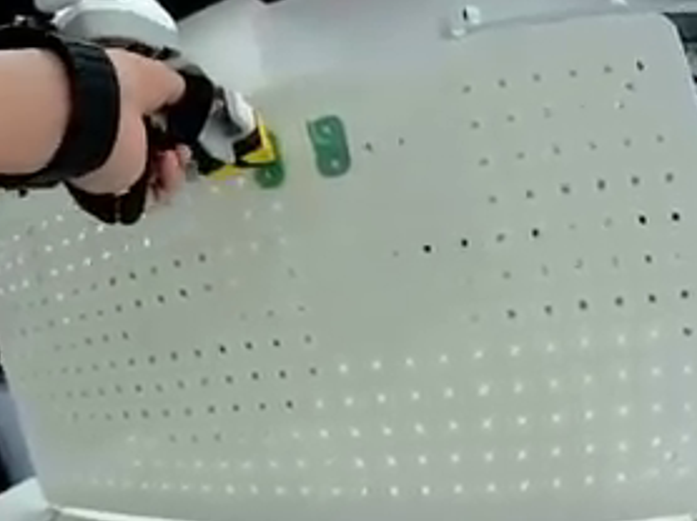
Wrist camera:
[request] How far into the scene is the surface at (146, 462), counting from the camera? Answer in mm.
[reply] That's 464 mm.
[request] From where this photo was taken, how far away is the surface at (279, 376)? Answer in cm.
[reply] The surface at (279, 376) sits about 41.1 cm away.
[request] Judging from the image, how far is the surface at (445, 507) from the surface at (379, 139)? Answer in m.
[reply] About 0.280 m apart.
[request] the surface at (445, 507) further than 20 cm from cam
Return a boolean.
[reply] true
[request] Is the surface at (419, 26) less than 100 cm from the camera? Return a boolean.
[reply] false
